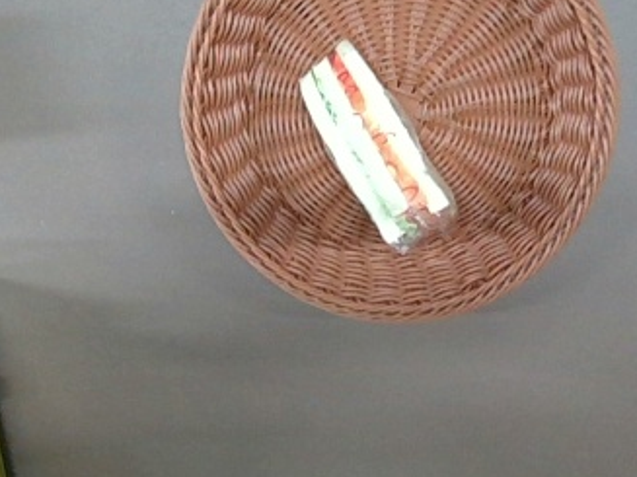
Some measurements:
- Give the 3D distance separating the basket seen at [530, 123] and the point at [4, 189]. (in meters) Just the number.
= 0.405
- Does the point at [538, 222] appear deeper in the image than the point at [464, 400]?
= no
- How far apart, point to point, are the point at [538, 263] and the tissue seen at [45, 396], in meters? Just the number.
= not found
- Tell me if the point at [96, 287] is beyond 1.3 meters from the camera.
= no
